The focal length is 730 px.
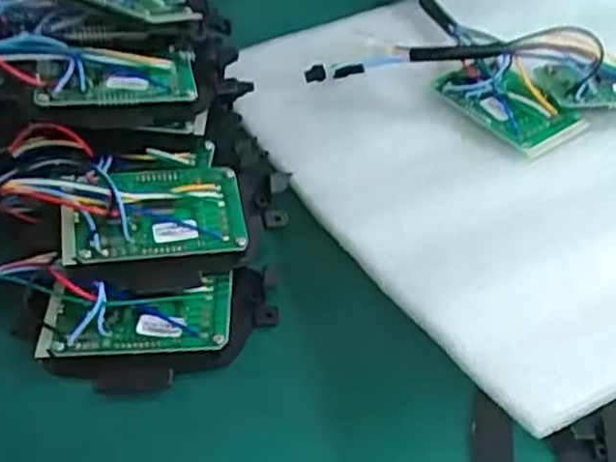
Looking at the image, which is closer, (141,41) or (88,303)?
(88,303)

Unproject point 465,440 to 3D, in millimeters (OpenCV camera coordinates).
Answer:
(62, 82, 284)

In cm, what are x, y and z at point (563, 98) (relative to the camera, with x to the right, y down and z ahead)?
(13.9, -7.2, 39.4)

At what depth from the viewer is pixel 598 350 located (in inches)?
10.40

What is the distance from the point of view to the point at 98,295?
0.321m

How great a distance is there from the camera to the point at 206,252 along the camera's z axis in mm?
336

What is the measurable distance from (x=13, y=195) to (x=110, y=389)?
99 millimetres

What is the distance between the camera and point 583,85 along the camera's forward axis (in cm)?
39.5

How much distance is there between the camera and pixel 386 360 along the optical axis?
0.307 metres

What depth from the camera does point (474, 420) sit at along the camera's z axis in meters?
0.287

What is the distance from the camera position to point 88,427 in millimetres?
310

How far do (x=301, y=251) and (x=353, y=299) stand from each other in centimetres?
3.5

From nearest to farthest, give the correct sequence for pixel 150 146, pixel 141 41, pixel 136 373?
1. pixel 136 373
2. pixel 150 146
3. pixel 141 41

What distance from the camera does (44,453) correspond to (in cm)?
30.7

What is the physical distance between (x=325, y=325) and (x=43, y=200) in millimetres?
138

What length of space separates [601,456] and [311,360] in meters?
0.120

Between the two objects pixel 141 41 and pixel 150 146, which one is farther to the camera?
pixel 141 41

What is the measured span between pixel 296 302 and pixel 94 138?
0.133 meters

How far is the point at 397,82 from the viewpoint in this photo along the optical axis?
417mm

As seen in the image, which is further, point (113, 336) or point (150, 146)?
point (150, 146)

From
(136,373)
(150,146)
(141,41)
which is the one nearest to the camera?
(136,373)

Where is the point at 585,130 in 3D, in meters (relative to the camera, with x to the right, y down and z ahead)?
(0.148, -0.054, 0.387)

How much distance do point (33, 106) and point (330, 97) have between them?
0.527 ft
